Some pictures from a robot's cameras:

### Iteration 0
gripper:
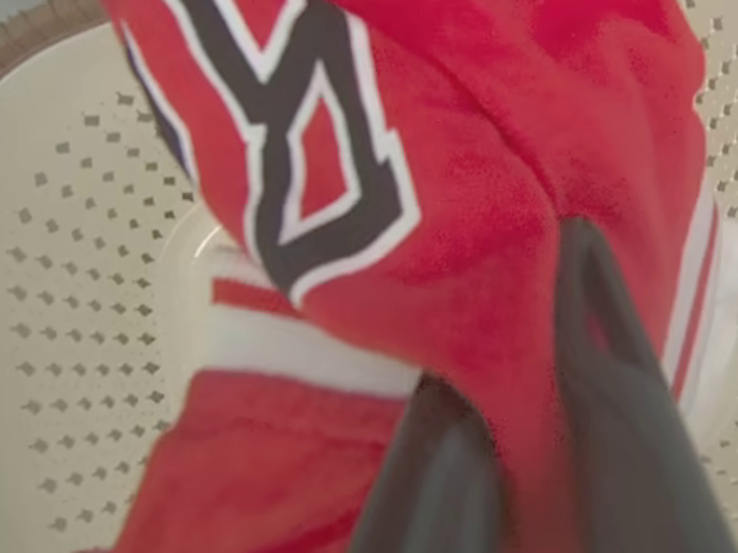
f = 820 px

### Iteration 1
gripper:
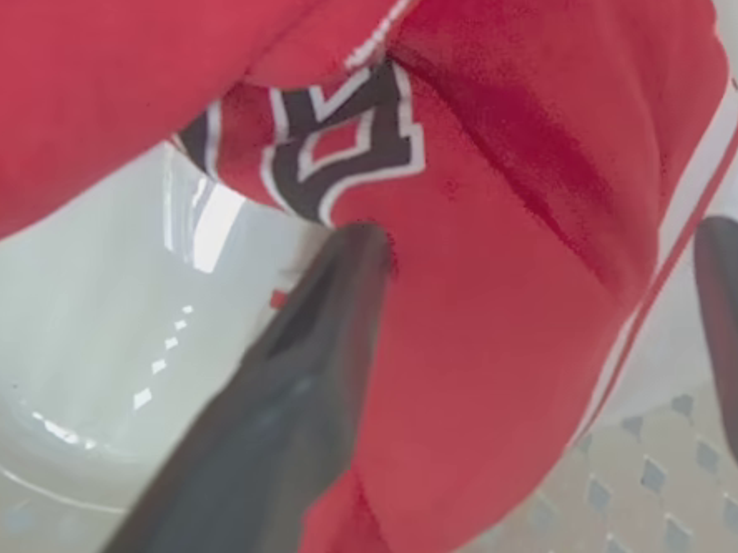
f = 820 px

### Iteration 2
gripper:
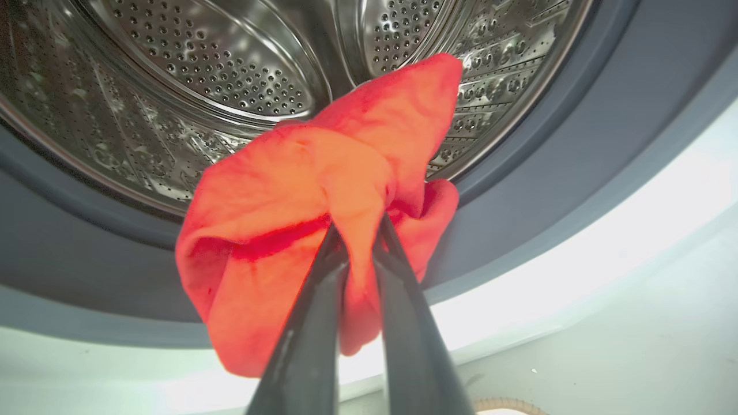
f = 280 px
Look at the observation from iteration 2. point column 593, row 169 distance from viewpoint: 17.1 centimetres.
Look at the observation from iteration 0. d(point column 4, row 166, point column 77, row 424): 8.8 centimetres.
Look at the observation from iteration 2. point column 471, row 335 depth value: 26.3 centimetres.
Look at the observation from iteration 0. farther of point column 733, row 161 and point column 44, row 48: Point column 733, row 161.
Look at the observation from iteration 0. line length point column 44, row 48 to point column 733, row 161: 24.8 centimetres.
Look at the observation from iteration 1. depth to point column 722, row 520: 16.5 centimetres.
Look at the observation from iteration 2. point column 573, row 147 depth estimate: 18.4 centimetres.
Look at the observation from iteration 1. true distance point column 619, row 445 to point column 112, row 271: 13.3 centimetres.
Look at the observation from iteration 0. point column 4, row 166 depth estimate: 28.6 centimetres.
